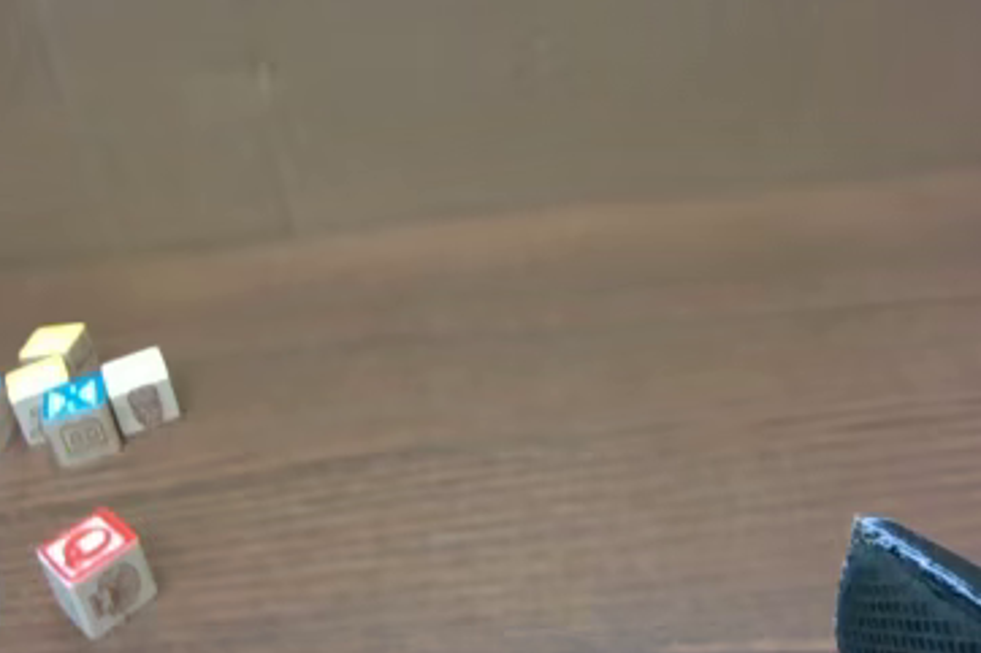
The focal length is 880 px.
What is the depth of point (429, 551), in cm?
35.1
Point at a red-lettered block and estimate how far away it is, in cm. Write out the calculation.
Pixel: (96, 556)
Edge pixels: (73, 529), (127, 613)
Size in pixels = √((127 − 73)² + (613 − 529)²) = 100 px
Actual size ≈ 3.9 cm
Depth = focal length × actual size / size in pixels = 880 × 3.9 / 100 = 34.3 cm
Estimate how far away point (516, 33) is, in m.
0.583
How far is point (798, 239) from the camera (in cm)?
53.3
